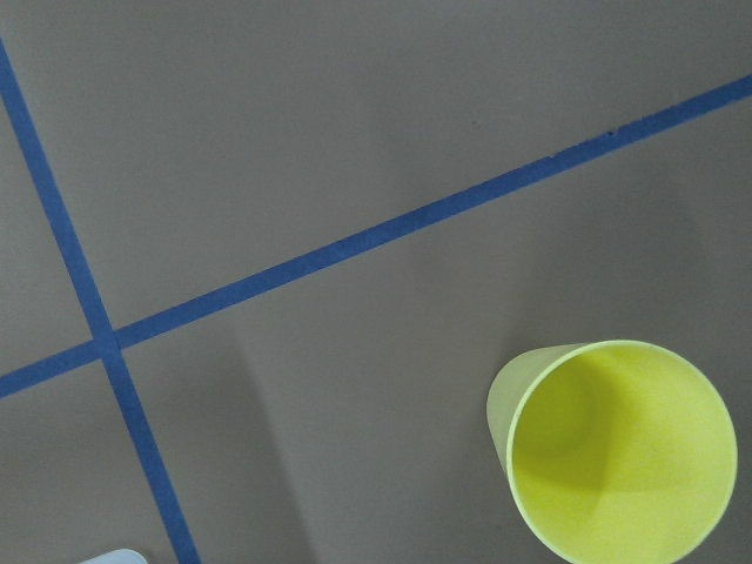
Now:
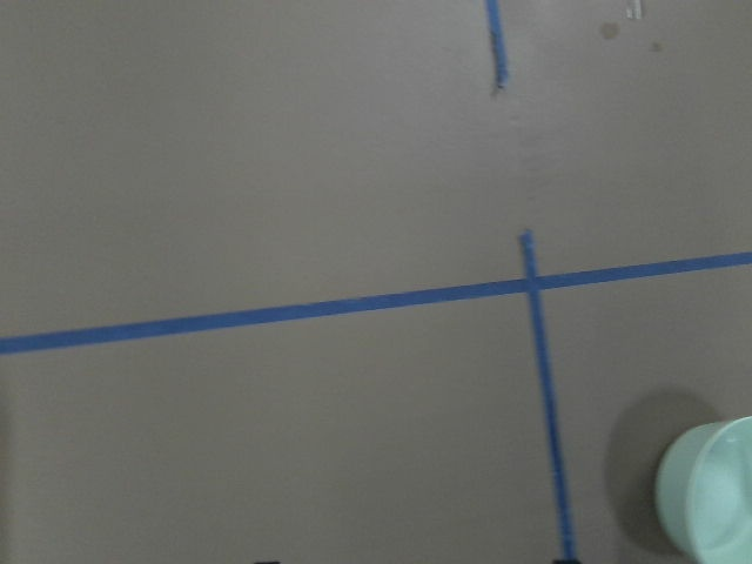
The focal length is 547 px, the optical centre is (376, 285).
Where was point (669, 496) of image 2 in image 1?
out of view
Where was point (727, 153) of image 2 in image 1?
out of view
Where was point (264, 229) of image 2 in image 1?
[468, 72]
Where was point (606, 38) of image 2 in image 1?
out of view
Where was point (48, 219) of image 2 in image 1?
[210, 137]
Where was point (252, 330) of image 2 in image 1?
[490, 207]
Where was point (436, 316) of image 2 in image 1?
[731, 123]
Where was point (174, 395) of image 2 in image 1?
[420, 311]
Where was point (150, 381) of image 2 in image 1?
[388, 301]
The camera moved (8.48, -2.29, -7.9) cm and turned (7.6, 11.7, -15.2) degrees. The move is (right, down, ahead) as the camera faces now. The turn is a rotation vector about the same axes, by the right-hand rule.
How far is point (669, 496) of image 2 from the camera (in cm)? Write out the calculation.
Same point in image 1: out of view, so can't triangulate
Depth ≈ 38.4 cm
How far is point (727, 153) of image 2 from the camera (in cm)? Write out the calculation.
Same point in image 1: out of view, so can't triangulate
Depth ≈ 46.2 cm
